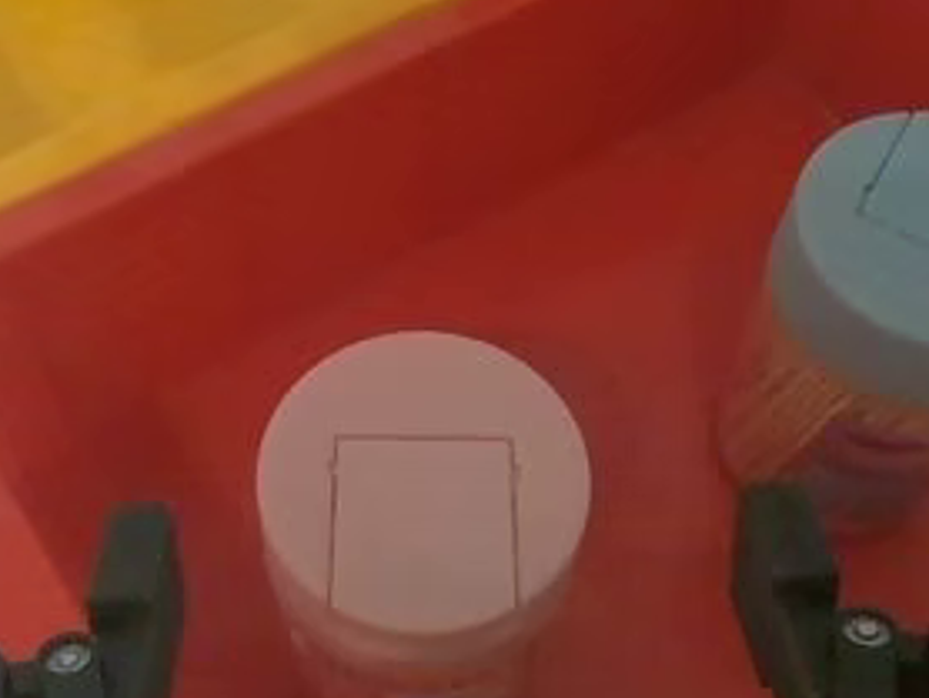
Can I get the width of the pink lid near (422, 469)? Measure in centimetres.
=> That'd be about 4.8 cm.
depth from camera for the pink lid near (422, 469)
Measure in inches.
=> Depth: 7.6 in.
